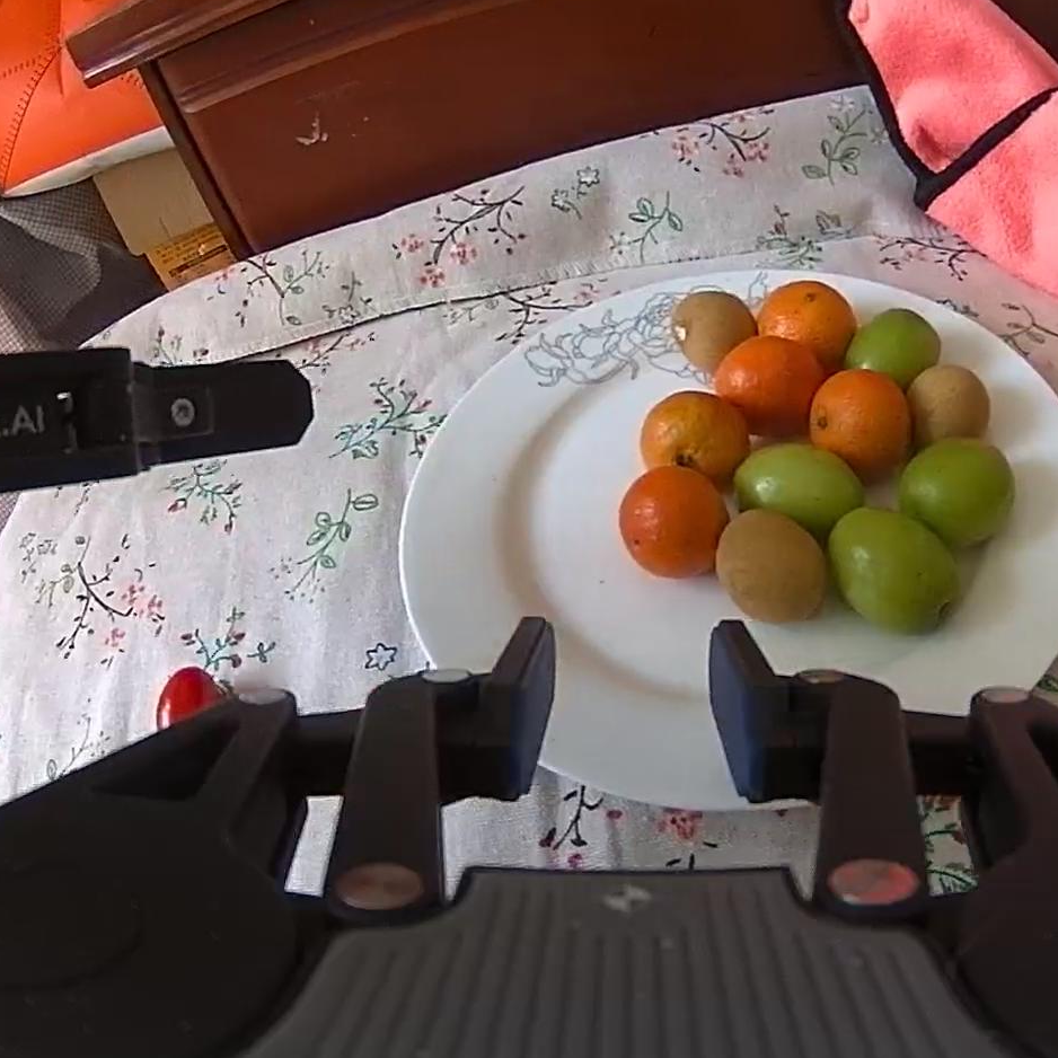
(1) Is the right half of the image free of the kiwi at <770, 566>?
Solution: no
(2) If columns are counted from the image's right edge, is the kiwi's column number minus the red cherry tomato at <194, 678>'s negative or positive?
Solution: negative
(3) For the shortest reach from an image edge to the green fruit at <896, 571>, should the arm enter from the left or right edge?
Solution: right
(4) If an outpainting tool extended the scene outward past the green fruit at <896, 571>, away from the red cherry tomato at <194, 678>, which border would grow, right or left?
Solution: right
